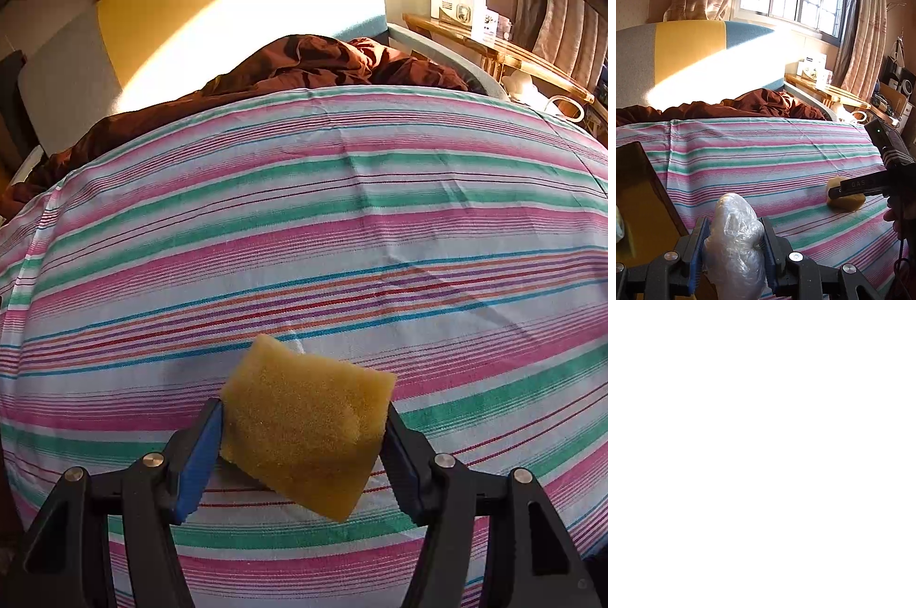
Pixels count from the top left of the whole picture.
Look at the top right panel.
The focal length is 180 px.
* **lens-to-striped sheet at (763, 156) distance:** 37.6 centimetres
* **camera range to the surface at (683, 165):** 30.9 centimetres
* **viewer distance to the surface at (736, 269):** 7.7 centimetres
